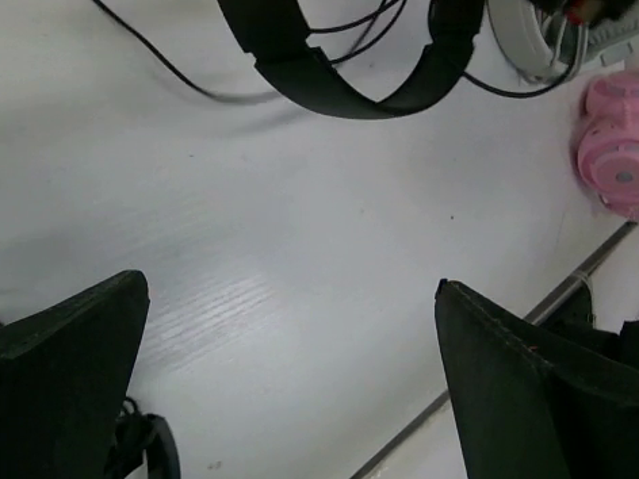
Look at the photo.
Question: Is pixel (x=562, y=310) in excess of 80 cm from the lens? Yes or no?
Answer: No

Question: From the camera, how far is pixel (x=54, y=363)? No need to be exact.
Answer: It's roughly 10 cm from the lens.

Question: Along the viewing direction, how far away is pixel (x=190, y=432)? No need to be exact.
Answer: 31 cm or so.

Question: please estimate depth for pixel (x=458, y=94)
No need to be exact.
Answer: Somewhere near 46 cm.

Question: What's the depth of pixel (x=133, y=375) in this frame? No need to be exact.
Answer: Close to 28 cm.

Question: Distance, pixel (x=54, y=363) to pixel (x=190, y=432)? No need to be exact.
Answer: About 23 cm.

